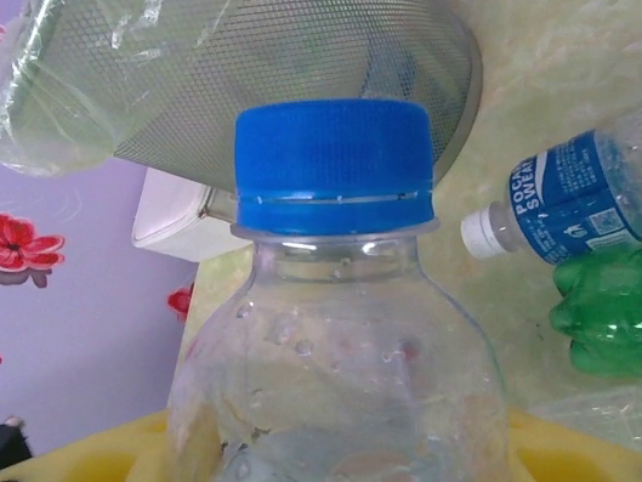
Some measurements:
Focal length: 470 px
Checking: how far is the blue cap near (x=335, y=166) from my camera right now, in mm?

about 65 millimeters

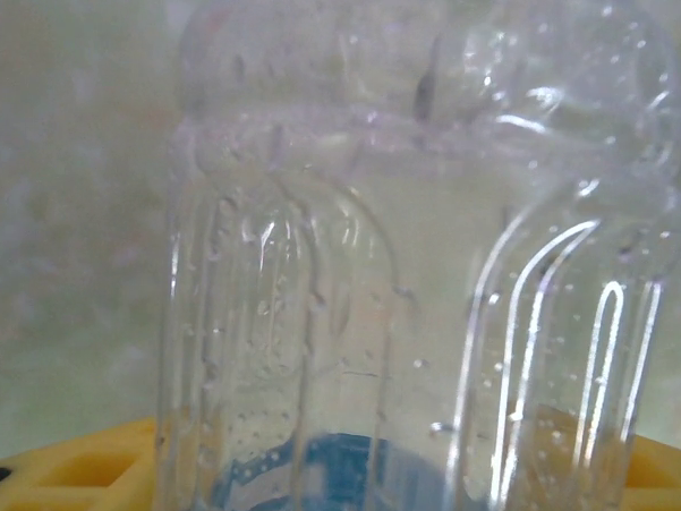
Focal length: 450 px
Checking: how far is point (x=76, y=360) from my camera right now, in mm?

about 195 millimeters

